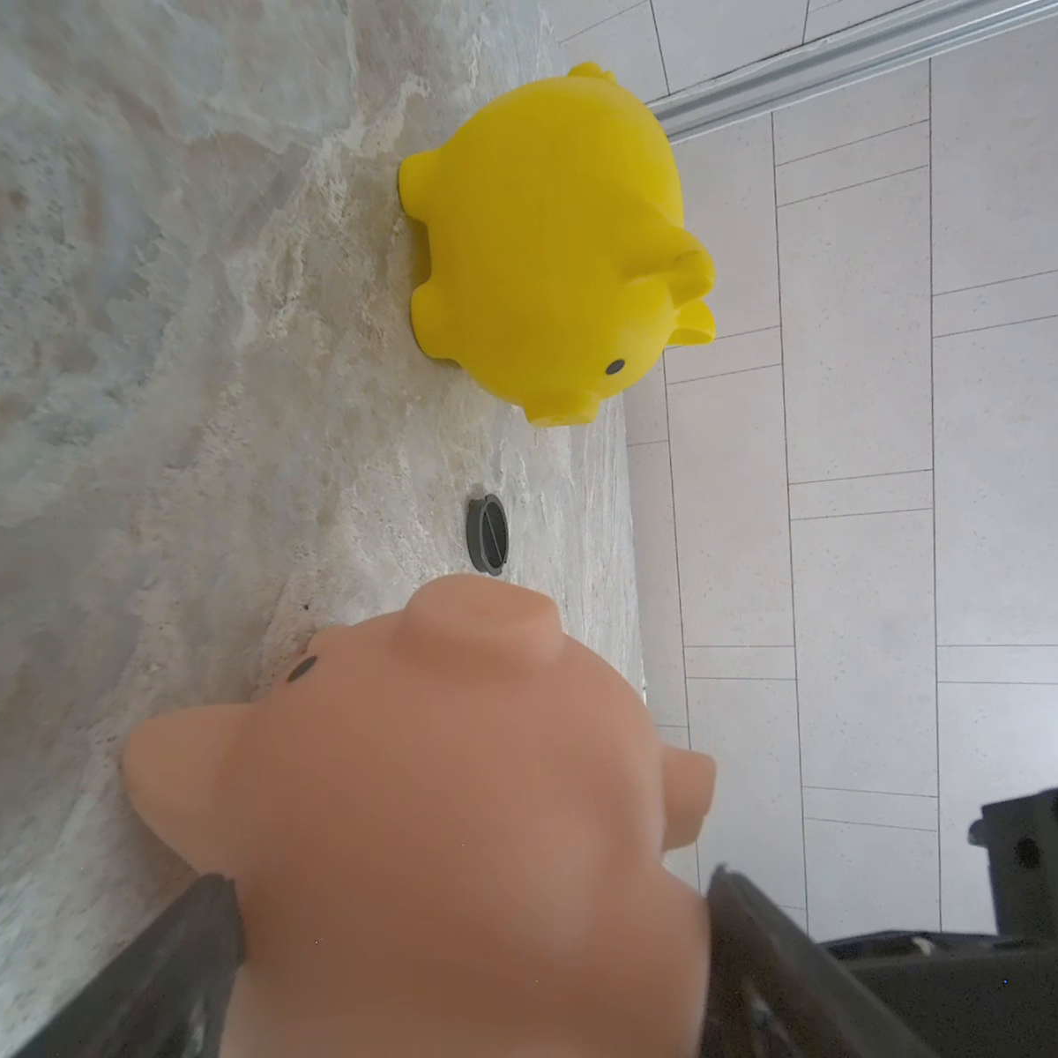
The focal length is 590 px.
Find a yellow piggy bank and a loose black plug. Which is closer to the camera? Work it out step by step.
Yellow piggy bank: at (553, 239), depth ≈ 20.7 cm
Loose black plug: at (487, 534), depth ≈ 28.4 cm
Compare the depths: 20.7 < 28.4
Answer: yellow piggy bank
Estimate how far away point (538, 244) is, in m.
0.21
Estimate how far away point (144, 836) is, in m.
0.12
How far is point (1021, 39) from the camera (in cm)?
53.6
